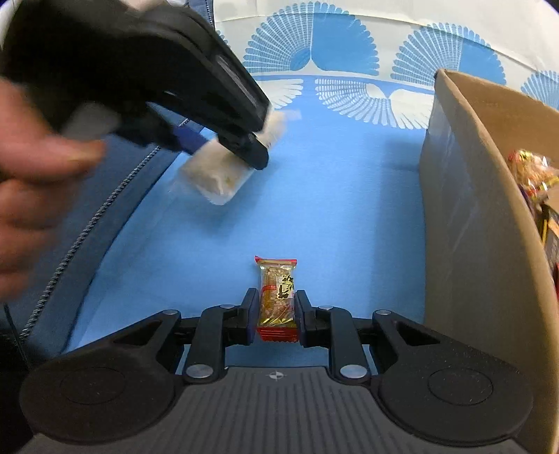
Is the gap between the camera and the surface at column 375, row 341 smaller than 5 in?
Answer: Yes.
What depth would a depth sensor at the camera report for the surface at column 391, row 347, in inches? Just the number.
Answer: 2.6
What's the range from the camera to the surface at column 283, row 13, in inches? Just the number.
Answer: 14.9
